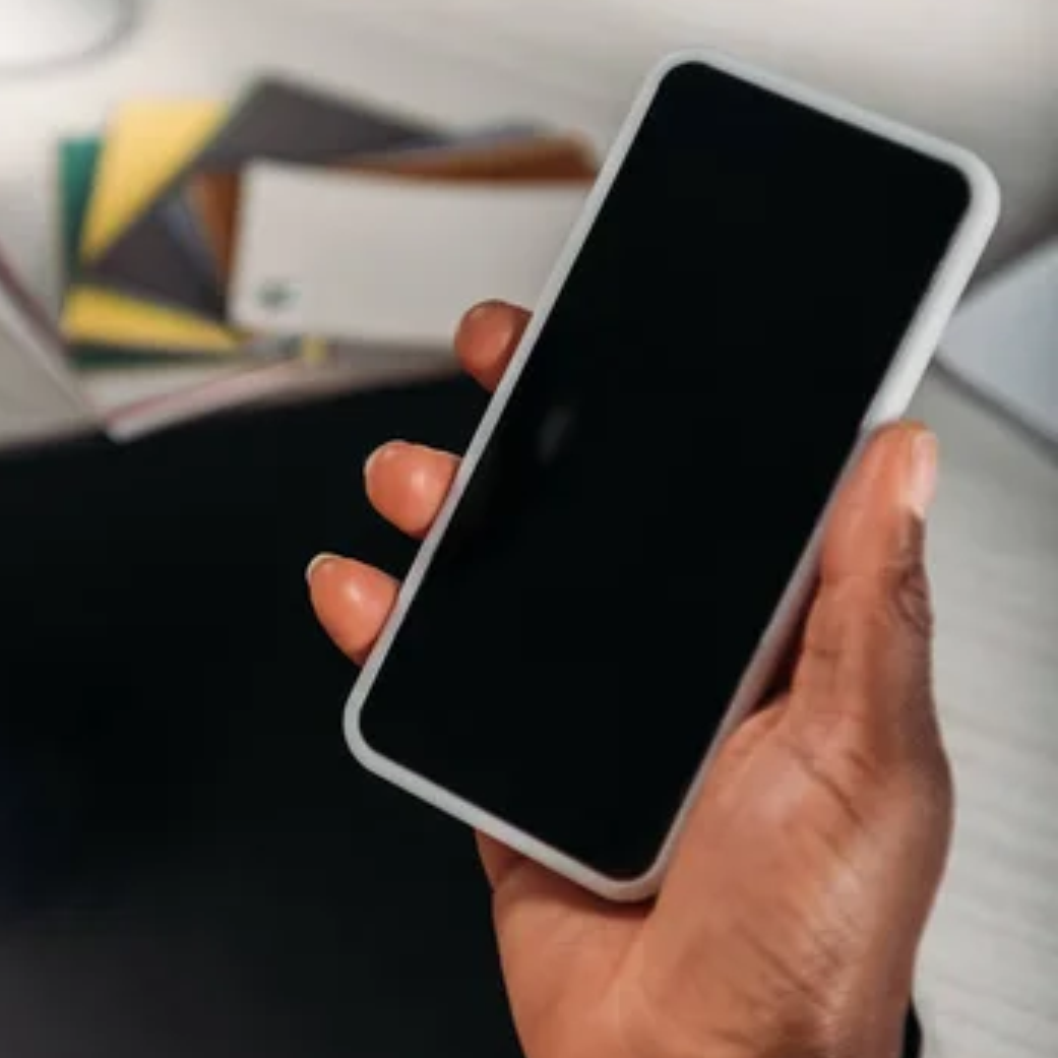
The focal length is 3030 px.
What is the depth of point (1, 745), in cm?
62.5
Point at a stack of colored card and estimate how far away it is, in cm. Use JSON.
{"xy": [266, 251], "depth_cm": 73.2}
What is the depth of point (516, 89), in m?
0.800
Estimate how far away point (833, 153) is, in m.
0.560
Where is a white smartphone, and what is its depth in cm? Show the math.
Pixel: (669, 468)
Edges: (480, 827), (846, 108)
Apparent span = sqrt((846 - 480)^2 + (827 - 108)^2) = 807 px
Real span: about 15.1 cm
Distance = focal length * real span / apparent span = 3030 * 15.1 / 807 = 56.7 cm
